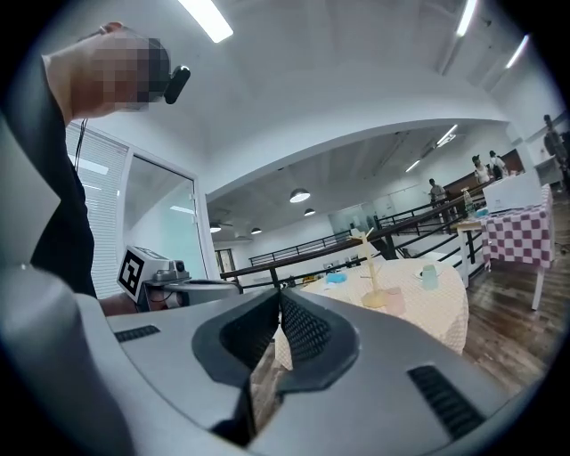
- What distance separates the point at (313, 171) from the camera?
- 5.03 m
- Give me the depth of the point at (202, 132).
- 2.00 m
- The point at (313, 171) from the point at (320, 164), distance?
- 0.44 m
